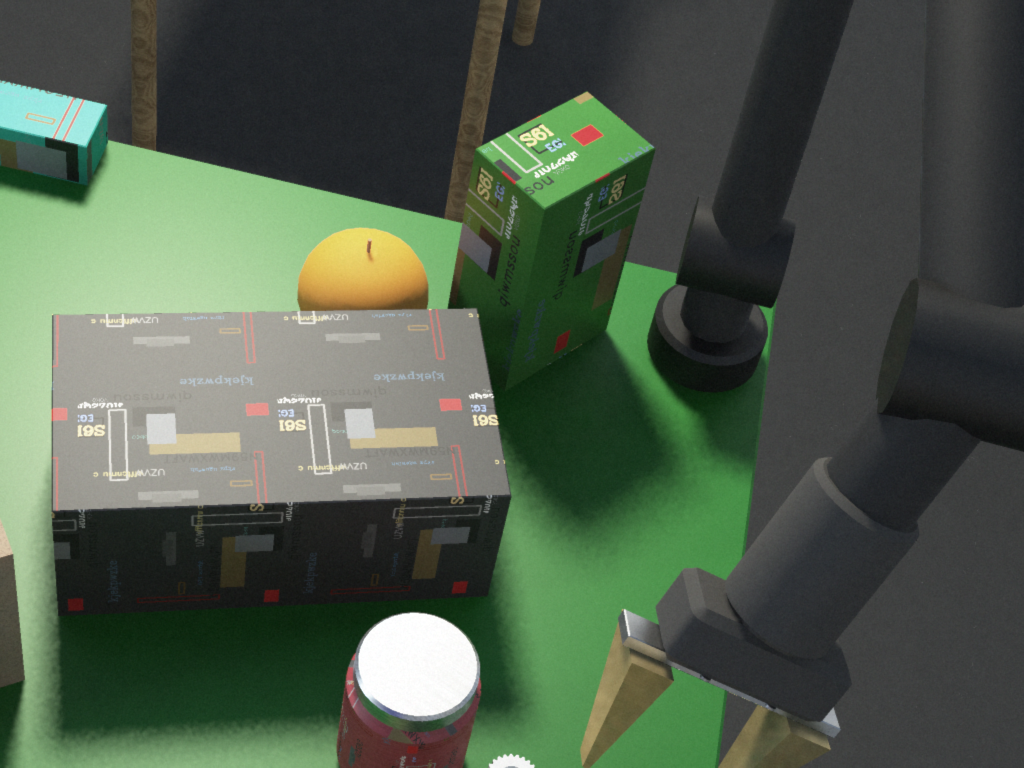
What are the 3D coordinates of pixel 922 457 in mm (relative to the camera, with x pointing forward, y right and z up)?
(766, 164, -29)

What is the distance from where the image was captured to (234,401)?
105.9 cm

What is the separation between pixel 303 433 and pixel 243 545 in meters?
0.069

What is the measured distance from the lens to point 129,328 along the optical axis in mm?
1081

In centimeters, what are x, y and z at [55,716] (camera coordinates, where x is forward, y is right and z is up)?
(103.1, -24.5, -17.9)

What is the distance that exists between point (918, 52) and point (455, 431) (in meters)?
1.716

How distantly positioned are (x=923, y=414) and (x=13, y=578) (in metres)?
0.472

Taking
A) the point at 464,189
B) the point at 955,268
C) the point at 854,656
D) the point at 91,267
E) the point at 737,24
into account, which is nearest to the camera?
the point at 955,268

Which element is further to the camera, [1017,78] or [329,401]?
[329,401]

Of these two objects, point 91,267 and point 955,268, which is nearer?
point 955,268

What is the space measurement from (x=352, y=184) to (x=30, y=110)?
1026 millimetres

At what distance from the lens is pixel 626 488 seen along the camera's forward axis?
1187 mm

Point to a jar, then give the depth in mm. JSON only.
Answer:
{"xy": [409, 695], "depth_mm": 962}

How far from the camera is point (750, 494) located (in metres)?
1.199

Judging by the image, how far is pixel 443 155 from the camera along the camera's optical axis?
2343 millimetres

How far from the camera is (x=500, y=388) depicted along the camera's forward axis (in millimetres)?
1224

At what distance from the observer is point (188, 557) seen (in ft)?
3.427

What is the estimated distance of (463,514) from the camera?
1051mm
